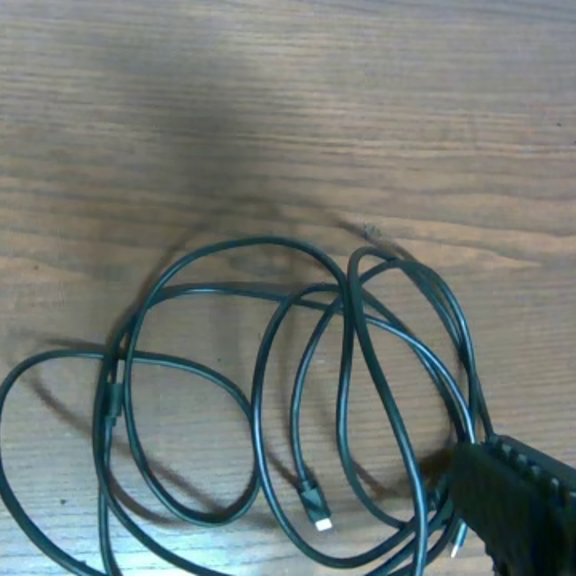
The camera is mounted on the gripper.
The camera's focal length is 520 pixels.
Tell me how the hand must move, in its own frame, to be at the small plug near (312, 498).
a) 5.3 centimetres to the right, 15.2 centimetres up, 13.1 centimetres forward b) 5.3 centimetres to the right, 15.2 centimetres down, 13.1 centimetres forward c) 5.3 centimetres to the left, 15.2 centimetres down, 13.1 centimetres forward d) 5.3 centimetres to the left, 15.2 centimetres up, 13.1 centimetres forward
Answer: b
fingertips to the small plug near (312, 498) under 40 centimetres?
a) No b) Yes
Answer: b
